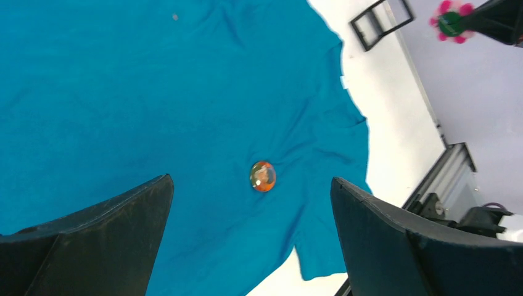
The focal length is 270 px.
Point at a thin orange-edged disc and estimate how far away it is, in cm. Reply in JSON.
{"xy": [262, 171], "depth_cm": 38.4}
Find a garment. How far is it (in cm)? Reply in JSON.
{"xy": [185, 89], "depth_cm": 34.5}
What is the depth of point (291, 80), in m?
0.43
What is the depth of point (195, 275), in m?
0.33
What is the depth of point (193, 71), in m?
0.35
